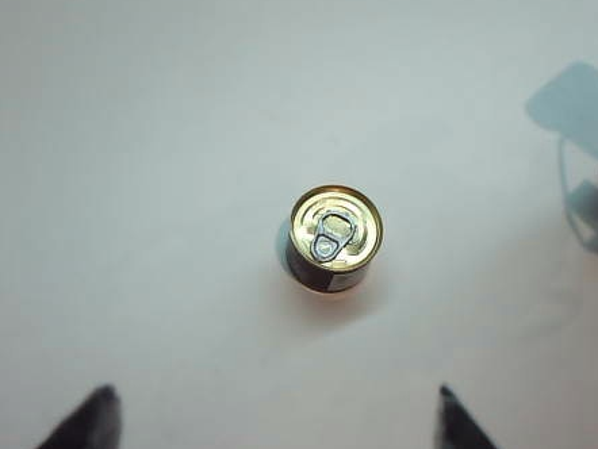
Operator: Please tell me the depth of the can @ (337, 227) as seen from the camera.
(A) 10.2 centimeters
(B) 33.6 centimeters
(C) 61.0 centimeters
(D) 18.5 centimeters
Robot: (B) 33.6 centimeters
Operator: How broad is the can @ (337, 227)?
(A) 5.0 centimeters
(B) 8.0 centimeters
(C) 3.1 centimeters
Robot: (A) 5.0 centimeters
